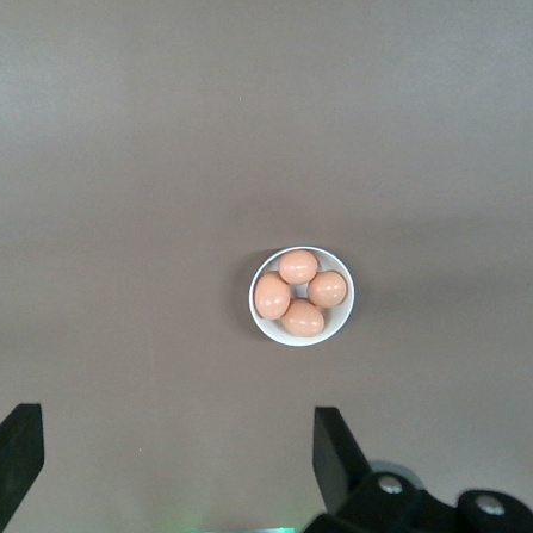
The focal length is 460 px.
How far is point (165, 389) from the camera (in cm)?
59.6
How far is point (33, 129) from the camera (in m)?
0.52
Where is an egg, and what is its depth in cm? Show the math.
Location: (272, 291)
Edge pixels: (272, 272), (272, 318)
Span in pixels = 318 - 272 = 46 px
Real span ≈ 5.2 cm
Distance from the camera = focal length × real span / span in pixels = 460 × 5.2 / 46 = 52.0 cm
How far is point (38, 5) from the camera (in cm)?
48.9
